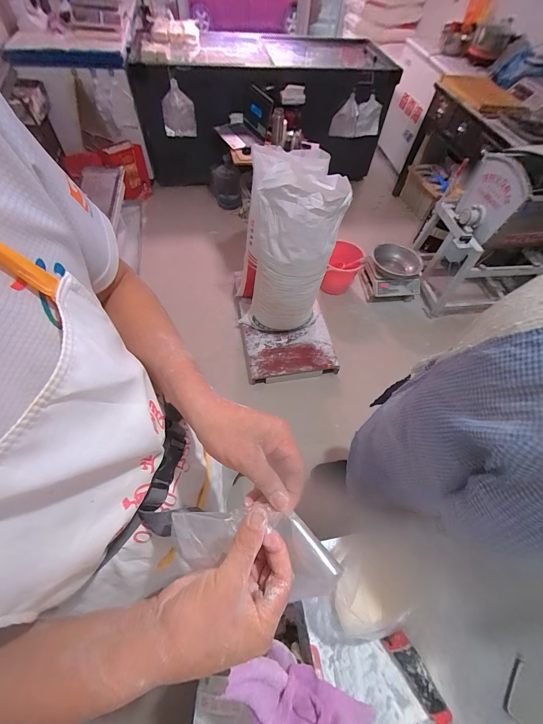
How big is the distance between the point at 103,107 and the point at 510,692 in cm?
316.9

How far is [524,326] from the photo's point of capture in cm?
32.5

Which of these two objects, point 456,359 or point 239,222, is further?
point 239,222

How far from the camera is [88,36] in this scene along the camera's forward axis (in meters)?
1.801

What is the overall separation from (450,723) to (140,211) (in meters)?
2.992

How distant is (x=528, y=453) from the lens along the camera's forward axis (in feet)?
0.885

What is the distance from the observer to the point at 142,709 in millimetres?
1071

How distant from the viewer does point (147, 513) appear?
0.335 m

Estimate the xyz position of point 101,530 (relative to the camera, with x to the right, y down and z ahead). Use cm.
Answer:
(-15.6, 15.5, 26.3)

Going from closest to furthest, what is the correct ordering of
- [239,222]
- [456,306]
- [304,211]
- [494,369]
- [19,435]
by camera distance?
1. [19,435]
2. [494,369]
3. [304,211]
4. [456,306]
5. [239,222]

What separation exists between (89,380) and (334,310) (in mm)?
2037

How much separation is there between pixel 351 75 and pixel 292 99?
0.423 meters

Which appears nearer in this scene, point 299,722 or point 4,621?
point 4,621

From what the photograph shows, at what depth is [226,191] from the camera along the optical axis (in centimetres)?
236.7

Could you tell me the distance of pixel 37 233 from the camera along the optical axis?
0.705ft

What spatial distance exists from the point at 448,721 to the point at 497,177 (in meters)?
2.175

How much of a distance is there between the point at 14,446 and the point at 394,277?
7.147 ft

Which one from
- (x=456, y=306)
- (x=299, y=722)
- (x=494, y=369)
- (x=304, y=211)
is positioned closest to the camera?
(x=494, y=369)

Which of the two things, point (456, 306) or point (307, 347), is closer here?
point (307, 347)

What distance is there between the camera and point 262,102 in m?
1.897

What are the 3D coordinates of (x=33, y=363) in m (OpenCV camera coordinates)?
(-0.161, 0.001, 0.193)

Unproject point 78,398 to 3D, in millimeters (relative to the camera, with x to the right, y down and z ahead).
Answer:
(-136, 26, 202)

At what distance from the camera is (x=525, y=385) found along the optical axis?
29.4cm
